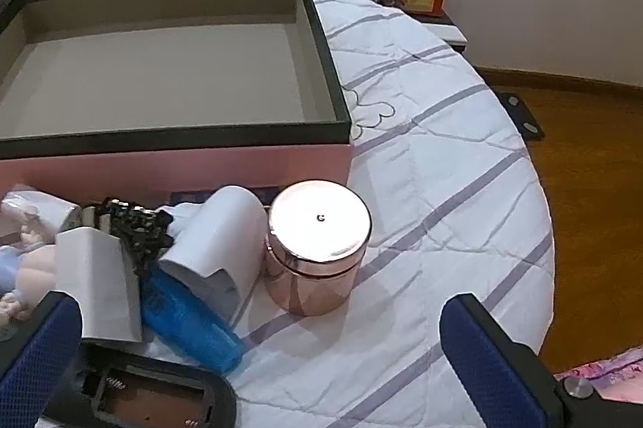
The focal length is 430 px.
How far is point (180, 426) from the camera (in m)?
0.159
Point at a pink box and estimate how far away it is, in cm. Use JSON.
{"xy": [133, 179], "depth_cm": 23.0}
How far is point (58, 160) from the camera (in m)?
0.217
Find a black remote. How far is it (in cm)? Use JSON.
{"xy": [154, 403], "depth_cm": 16.7}
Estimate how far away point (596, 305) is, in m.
0.895
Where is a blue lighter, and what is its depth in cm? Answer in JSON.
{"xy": [190, 318], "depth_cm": 18.8}
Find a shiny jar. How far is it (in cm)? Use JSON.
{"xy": [318, 247], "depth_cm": 17.4}
